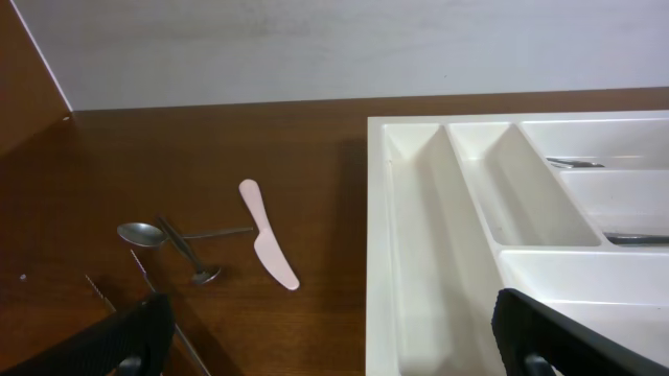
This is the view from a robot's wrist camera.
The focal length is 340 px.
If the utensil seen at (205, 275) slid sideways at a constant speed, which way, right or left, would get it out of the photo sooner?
left
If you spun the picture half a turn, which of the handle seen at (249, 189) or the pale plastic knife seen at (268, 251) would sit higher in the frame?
the pale plastic knife
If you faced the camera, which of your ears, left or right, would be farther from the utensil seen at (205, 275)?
left
